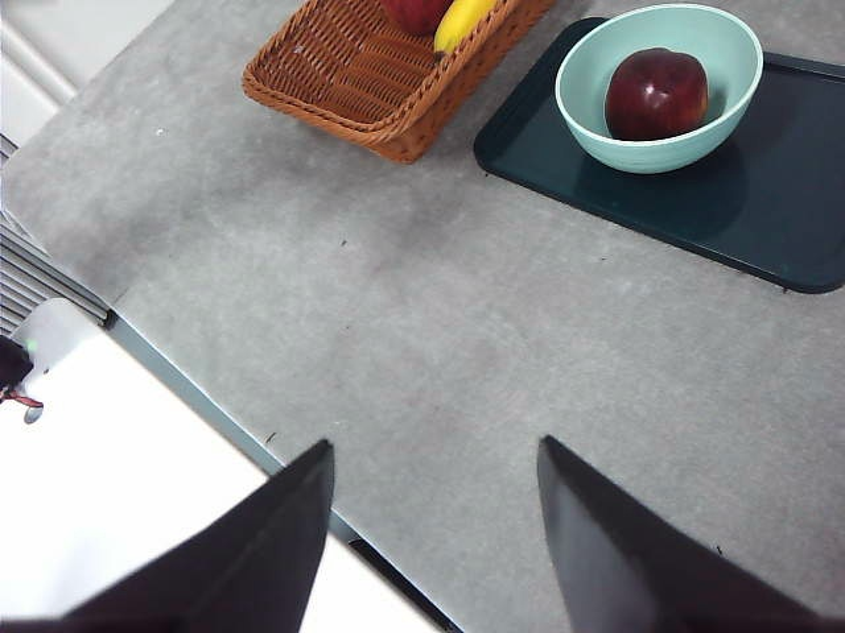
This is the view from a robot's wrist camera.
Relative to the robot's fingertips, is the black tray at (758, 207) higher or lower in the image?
Higher.
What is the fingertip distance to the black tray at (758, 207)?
32.5 cm.
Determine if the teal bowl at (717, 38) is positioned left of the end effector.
No.
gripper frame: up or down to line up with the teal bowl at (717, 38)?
Up.
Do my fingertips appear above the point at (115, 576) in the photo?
Yes.
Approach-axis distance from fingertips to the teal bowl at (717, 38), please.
31.4 cm.
